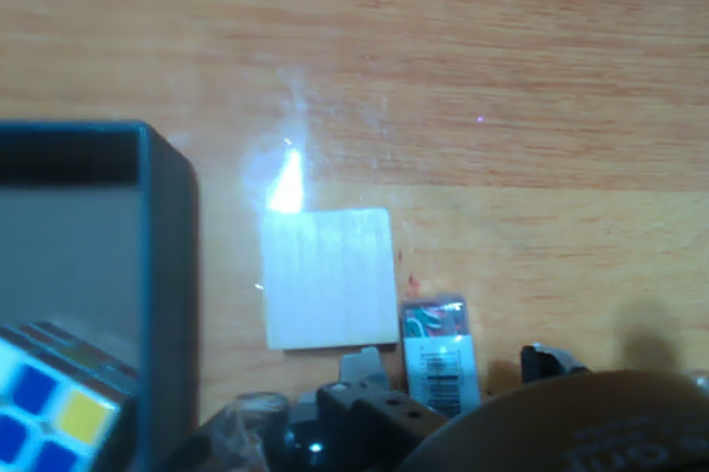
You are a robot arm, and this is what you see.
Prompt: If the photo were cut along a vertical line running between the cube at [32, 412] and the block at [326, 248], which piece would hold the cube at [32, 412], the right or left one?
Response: Left.

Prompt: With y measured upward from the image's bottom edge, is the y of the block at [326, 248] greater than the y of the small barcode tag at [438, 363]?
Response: Yes.

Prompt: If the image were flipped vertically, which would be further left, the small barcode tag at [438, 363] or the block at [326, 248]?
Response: The block.

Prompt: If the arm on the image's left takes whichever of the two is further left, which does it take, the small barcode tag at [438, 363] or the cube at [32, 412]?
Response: The cube.

